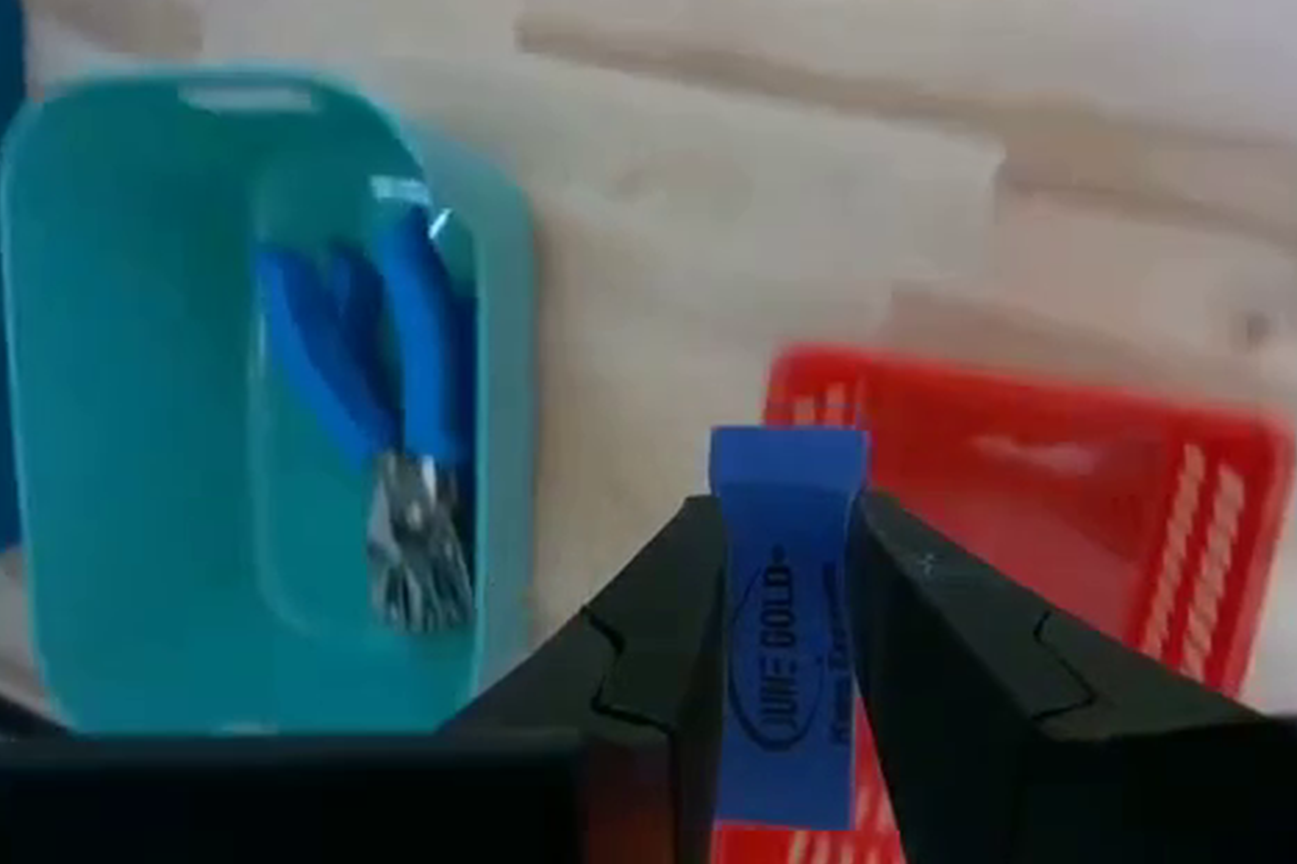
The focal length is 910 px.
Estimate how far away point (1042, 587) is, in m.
0.257
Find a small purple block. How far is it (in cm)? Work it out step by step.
Pixel: (787, 626)
Edge pixels: (790, 429), (790, 829)
Size in the image = 829 - 429 = 400 px
True size ≈ 4.6 cm
Depth = focal length · true size / size in the image = 910 · 4.6 / 400 = 10.5 cm
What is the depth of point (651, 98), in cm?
27.6
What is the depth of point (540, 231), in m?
0.295
